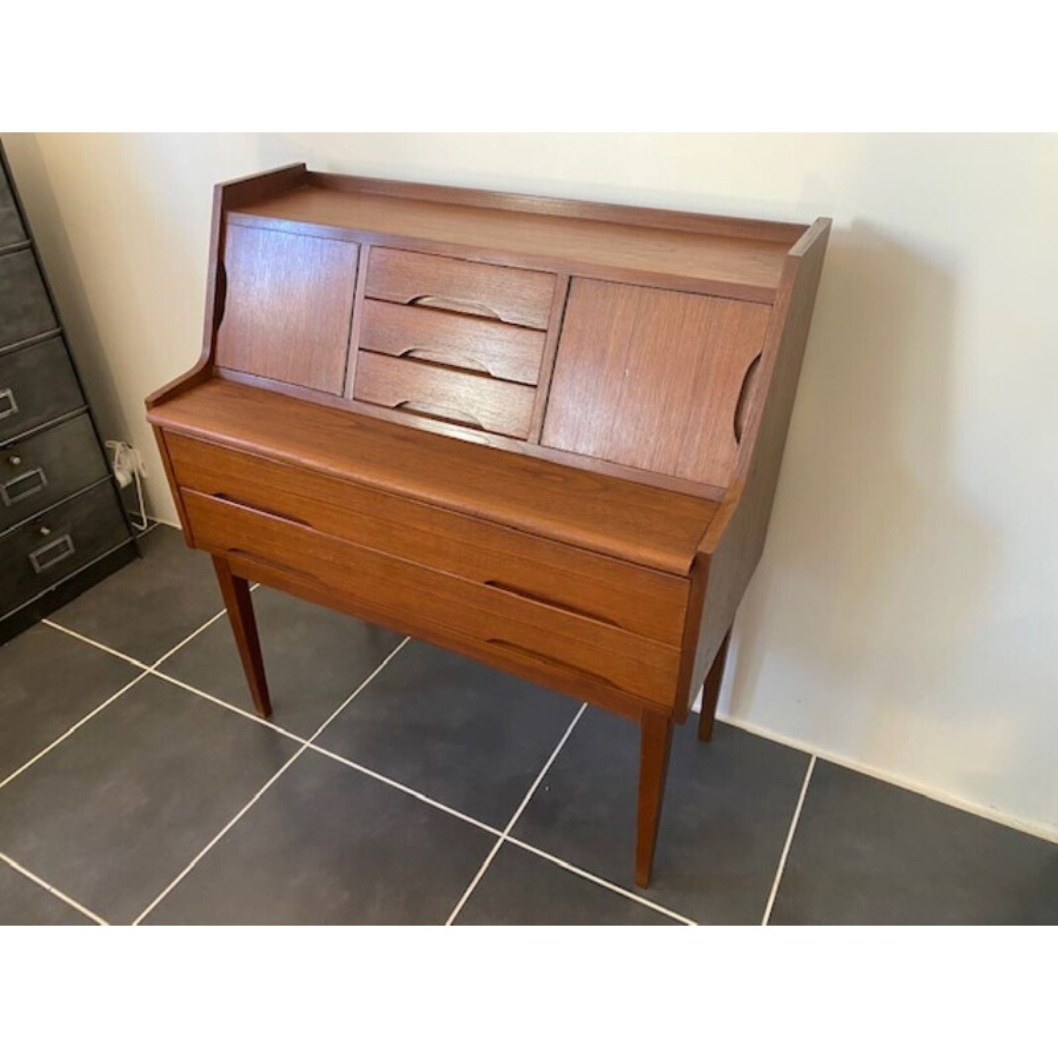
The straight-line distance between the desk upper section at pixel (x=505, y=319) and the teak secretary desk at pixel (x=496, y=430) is 0.18 m.
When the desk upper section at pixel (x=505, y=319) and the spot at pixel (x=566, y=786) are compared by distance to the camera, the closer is the desk upper section at pixel (x=505, y=319).
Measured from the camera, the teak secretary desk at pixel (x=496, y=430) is 1.96 m away.
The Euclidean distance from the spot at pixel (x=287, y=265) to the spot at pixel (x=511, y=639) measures 0.77 m.
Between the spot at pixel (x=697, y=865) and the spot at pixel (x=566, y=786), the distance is 0.31 m.
